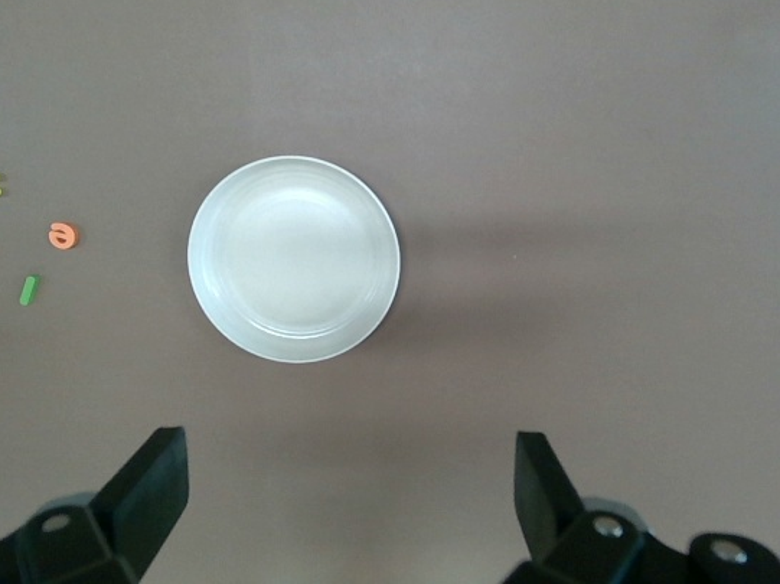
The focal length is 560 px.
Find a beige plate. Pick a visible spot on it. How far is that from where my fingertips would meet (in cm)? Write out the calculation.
Where the fingertips would meet: pixel (356, 443), depth ≈ 16.4 cm
Beige plate: pixel (291, 260), depth ≈ 54.2 cm
Forward = object depth - fingertip depth = 54.2 - 16.4 = 37.8 cm
Right of the fingertips ≈ -8.7 cm
Down from the fingertips ≈ -4.0 cm
Total distance = √(forward² + right² + down²) = √(37.8² + (-8.7)² + (-4.0)²) = 39.0 cm
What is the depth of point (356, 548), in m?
0.597
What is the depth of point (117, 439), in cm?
58.5
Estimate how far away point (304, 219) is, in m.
0.535
